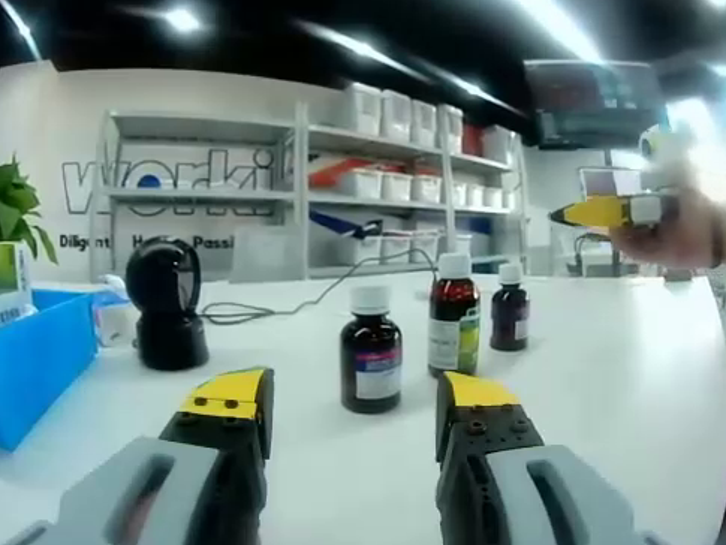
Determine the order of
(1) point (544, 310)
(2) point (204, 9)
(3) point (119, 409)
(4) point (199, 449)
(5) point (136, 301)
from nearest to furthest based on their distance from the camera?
(4) point (199, 449)
(3) point (119, 409)
(5) point (136, 301)
(1) point (544, 310)
(2) point (204, 9)

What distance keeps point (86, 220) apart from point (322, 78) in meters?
2.322

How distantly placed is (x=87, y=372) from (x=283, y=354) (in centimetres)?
22.6

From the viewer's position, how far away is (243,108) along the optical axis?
1.904m

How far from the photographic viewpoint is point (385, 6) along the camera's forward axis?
1.681m

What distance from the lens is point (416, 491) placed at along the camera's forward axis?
133 mm

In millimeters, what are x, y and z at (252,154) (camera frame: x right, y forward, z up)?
(-700, 1828, 740)

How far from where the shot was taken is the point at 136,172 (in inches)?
59.86

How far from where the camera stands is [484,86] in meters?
2.521

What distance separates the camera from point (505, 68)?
89.98 inches

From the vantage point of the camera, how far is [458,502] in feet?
0.198

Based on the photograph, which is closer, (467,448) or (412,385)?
(467,448)

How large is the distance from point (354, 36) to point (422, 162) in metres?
1.164

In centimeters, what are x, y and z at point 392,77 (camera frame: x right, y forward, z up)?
(28.2, 236.1, 167.3)

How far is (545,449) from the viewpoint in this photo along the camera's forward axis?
0.063 meters

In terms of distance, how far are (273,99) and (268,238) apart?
4.308 feet
